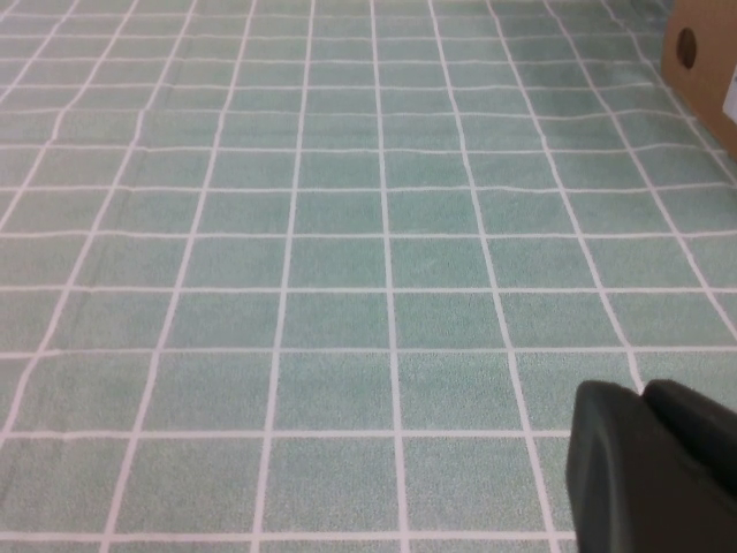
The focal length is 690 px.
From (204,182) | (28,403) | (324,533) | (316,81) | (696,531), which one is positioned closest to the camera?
(696,531)

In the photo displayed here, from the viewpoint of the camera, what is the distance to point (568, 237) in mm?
339

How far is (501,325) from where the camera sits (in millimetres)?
295

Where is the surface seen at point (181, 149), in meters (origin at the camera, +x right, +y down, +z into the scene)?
(-0.105, -0.078, 0.398)

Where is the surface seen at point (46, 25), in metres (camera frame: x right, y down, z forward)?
(-0.239, -0.196, 0.527)

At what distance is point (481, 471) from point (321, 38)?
0.373 meters

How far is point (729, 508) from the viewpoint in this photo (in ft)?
0.263

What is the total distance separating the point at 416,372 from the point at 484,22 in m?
0.359

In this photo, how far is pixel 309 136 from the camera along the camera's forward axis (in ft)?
1.345

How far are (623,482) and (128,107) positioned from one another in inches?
16.25

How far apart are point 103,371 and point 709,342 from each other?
24.5 cm

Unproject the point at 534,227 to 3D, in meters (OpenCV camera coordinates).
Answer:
(0.084, -0.029, 0.345)

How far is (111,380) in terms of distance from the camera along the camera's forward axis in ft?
0.890

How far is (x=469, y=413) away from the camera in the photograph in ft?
0.855

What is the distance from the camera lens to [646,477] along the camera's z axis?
84mm

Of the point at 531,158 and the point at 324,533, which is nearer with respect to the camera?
the point at 324,533

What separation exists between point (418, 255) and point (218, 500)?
0.488 ft

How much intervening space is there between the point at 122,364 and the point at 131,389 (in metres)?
0.015

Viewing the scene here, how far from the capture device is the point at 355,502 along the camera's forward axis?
0.233 metres

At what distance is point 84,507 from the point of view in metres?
0.232

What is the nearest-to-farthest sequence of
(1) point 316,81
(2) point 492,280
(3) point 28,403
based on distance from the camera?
1. (3) point 28,403
2. (2) point 492,280
3. (1) point 316,81

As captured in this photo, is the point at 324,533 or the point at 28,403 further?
the point at 28,403

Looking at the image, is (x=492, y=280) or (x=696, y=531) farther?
(x=492, y=280)
